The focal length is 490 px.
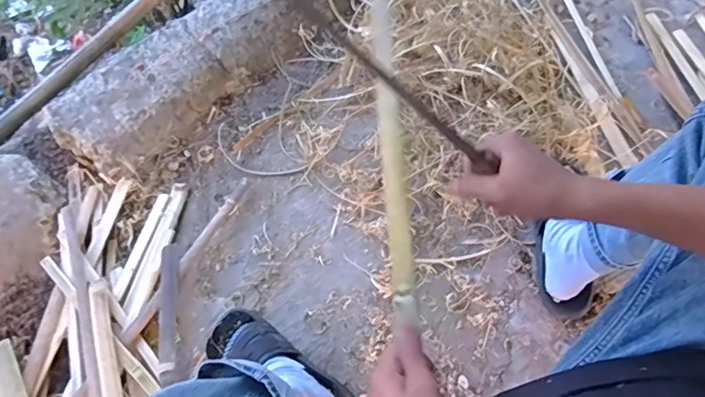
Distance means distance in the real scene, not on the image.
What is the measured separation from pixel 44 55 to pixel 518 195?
1.954m

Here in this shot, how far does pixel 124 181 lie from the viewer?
1044mm

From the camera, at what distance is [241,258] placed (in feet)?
3.157

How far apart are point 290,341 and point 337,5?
767 millimetres

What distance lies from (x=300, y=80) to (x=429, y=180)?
402 millimetres

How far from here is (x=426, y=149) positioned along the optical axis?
97.2 cm

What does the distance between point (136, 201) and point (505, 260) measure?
2.431 feet

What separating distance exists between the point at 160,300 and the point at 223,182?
0.872 ft

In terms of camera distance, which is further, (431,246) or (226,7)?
(226,7)

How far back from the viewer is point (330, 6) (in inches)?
45.14

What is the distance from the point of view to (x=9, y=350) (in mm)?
877

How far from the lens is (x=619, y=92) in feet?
3.215

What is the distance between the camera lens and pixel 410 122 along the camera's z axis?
1.017 m

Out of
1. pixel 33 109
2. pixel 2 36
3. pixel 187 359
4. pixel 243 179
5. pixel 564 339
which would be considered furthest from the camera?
pixel 2 36

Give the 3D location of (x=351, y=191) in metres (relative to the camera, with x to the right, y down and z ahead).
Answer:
(-0.001, -0.015, 0.978)

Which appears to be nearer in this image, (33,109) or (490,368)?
(490,368)

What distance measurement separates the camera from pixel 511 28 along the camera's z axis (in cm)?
99.8

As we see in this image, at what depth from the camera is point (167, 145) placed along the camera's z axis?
1065mm

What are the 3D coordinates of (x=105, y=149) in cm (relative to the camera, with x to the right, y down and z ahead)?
(-50.4, -10.3, 104.3)

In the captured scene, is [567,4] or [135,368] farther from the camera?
[567,4]

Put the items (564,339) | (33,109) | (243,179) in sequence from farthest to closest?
(33,109) → (243,179) → (564,339)

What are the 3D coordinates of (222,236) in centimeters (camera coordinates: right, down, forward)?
(-25.3, 7.3, 99.4)

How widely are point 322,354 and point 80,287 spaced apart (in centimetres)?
44.3
